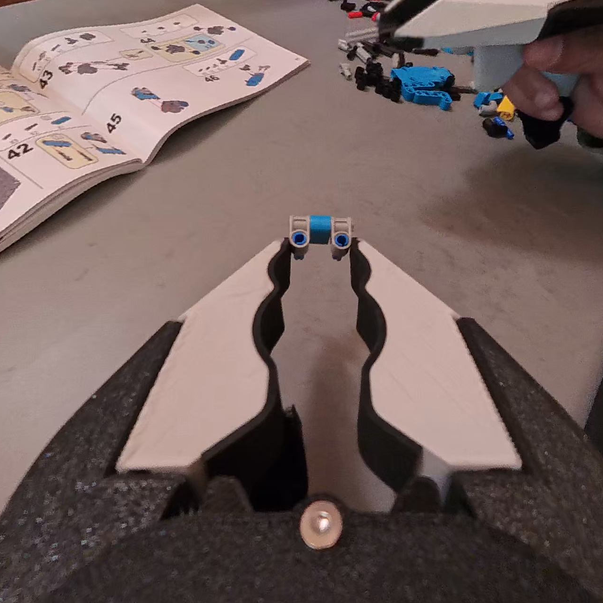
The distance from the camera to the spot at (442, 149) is 284 mm.
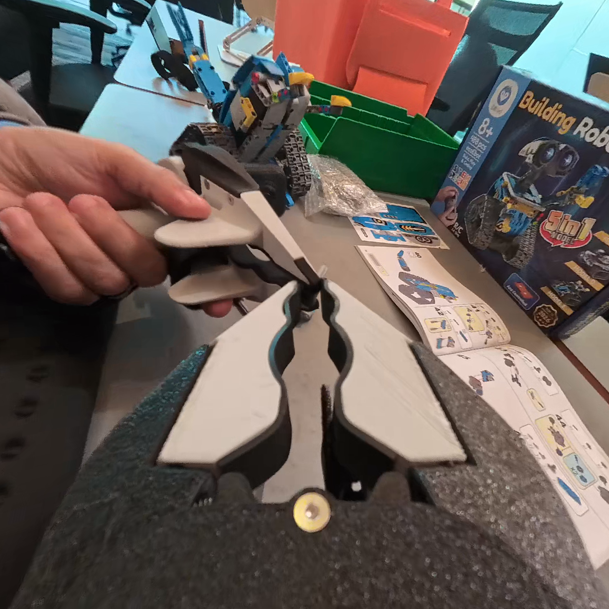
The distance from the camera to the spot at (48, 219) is 158 mm.
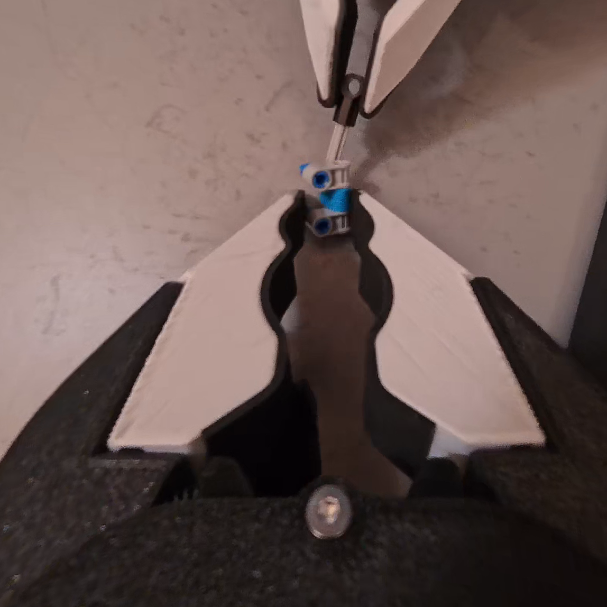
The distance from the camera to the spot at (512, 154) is 146 mm.
